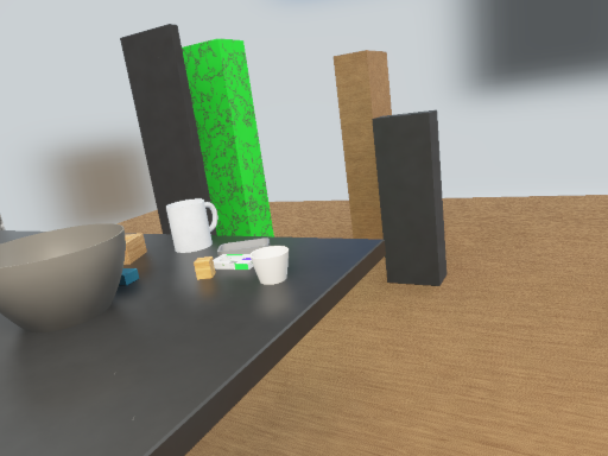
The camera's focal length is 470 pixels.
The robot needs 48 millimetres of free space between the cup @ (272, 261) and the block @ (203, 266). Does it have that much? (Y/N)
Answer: Y
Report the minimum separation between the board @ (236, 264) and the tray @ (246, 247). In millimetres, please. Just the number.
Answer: 6
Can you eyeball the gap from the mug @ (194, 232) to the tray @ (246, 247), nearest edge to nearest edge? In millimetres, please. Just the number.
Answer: 53
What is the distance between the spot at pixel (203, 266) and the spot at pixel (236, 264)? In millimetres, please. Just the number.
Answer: 53
